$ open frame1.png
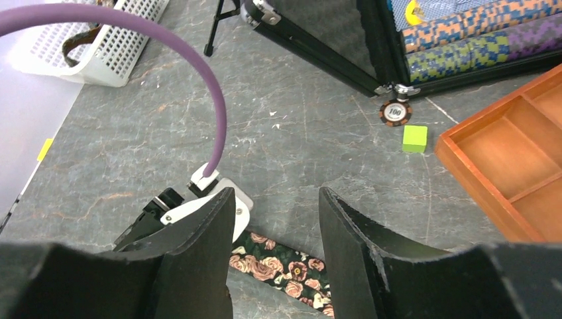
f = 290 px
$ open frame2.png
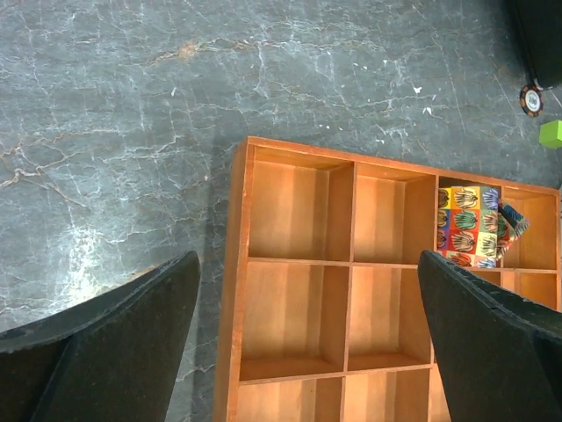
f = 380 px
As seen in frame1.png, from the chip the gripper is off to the left.
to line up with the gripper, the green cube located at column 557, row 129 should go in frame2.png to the left.
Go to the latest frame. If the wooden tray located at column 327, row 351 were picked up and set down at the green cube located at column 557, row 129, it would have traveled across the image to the right.
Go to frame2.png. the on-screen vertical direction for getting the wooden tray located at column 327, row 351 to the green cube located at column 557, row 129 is up
